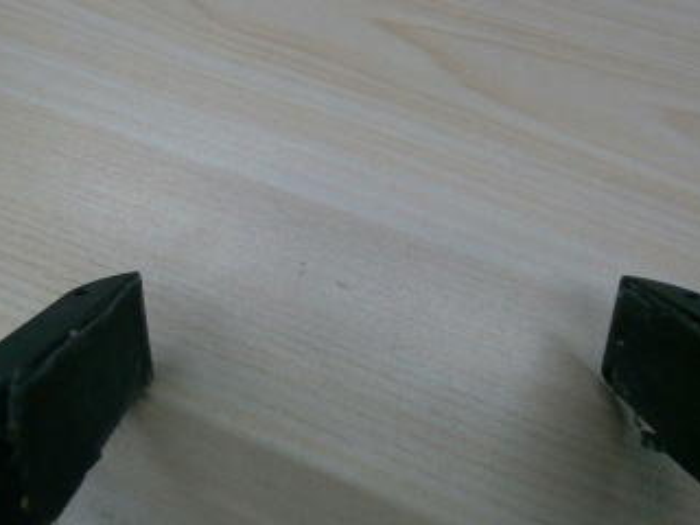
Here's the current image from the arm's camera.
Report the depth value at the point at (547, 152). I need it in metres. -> Approximately 0.129 metres.
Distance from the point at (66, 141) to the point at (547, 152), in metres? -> Approximately 0.128 metres.
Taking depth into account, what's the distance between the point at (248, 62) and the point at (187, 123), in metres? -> Approximately 0.028 metres.
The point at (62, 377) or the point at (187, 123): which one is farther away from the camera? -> The point at (187, 123).
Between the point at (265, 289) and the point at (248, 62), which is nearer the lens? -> The point at (265, 289).
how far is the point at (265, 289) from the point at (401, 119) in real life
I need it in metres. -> Approximately 0.061 metres.
